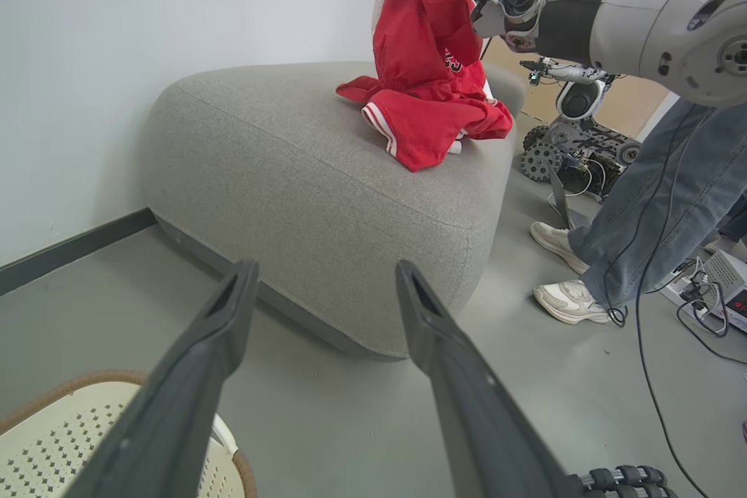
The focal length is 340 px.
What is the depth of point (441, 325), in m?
0.09
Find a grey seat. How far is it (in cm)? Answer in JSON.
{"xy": [293, 165], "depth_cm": 44.7}
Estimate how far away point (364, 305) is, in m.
0.47
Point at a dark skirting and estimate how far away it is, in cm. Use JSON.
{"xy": [10, 278], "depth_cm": 50.1}
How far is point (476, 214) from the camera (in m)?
0.45
